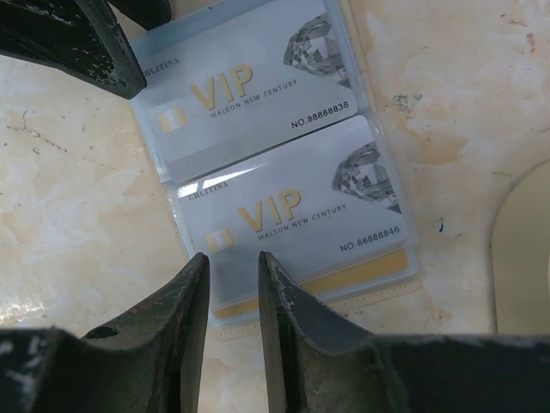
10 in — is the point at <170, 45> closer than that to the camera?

yep

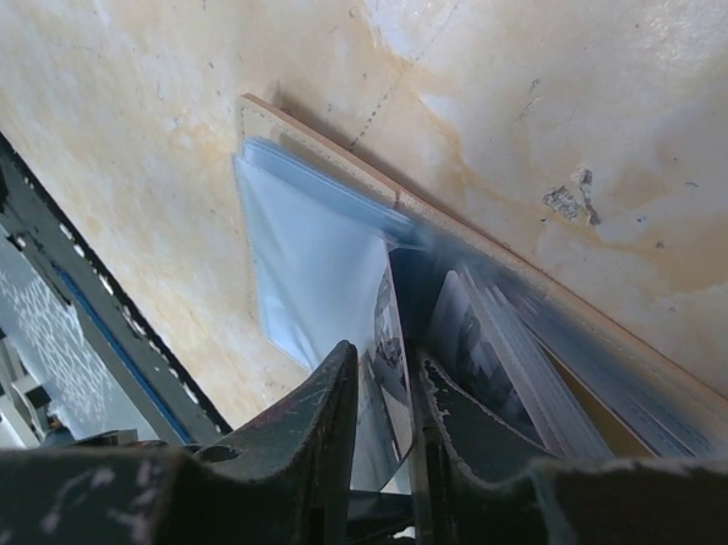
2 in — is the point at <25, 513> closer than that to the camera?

yep

